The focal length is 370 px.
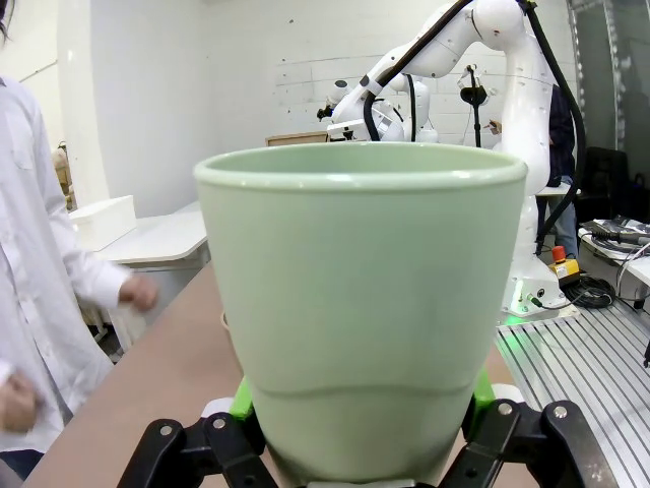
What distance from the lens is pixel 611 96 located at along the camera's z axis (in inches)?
98.31

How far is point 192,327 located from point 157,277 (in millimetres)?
1762

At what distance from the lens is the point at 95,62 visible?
1.534 meters

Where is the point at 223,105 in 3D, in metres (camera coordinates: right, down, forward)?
(-0.998, -1.422, 3.333)

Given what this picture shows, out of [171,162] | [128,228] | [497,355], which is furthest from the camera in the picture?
[171,162]

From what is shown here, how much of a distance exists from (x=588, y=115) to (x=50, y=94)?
17.599 feet

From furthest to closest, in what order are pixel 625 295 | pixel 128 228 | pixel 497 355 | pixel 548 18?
1. pixel 548 18
2. pixel 128 228
3. pixel 625 295
4. pixel 497 355

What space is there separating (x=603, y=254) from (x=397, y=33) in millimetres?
3051

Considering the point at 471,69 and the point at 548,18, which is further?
the point at 548,18

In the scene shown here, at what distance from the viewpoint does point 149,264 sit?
1.102 m

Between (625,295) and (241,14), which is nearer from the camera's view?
(625,295)

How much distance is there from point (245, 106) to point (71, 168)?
6.598 ft

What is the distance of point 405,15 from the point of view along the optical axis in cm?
299.6

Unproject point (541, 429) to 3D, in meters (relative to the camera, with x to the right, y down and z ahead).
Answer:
(0.063, 0.052, 0.085)

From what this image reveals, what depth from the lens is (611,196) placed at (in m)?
2.035

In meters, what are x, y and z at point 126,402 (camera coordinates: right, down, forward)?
(-0.285, 0.216, 0.442)

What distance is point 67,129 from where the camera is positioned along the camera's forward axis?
1.618 m

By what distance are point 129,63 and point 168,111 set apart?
544 millimetres

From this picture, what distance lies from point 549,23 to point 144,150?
12.948 ft

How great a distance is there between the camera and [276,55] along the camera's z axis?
124.96 inches

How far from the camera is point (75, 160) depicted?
1673mm

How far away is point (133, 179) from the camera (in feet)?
6.455

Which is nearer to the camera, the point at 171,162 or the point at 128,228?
the point at 128,228
